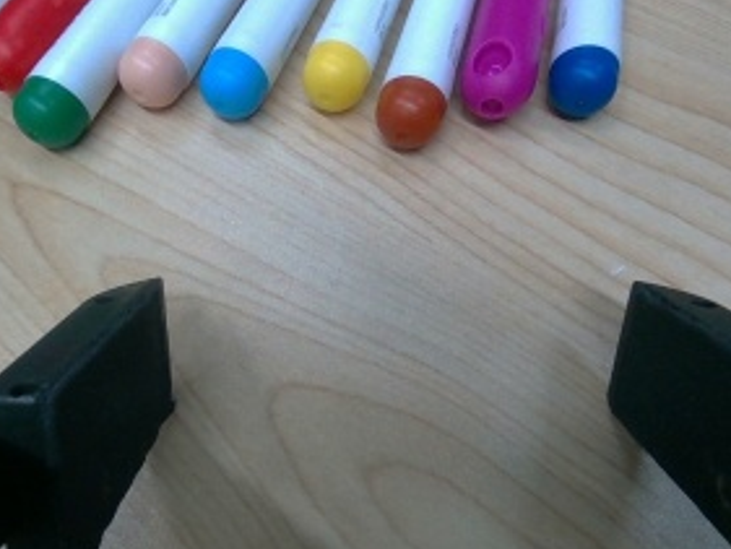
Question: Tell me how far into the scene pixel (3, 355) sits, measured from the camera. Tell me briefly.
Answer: Its depth is about 10 centimetres.

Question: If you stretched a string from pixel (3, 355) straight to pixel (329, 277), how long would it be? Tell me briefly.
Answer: It's about 6 centimetres.

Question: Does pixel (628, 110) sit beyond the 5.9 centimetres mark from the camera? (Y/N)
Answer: Y

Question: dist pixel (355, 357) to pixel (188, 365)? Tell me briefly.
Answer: Roughly 3 centimetres in a straight line.

